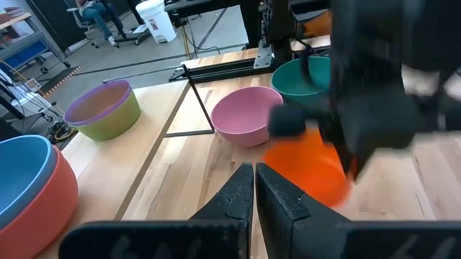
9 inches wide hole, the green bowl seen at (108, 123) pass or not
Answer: Yep
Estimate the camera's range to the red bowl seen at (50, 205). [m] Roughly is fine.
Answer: Somewhere near 0.23 meters.
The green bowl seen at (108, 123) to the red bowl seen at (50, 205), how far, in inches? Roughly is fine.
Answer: I get 6 inches.
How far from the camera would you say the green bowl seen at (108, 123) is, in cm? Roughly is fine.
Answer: Roughly 37 centimeters.
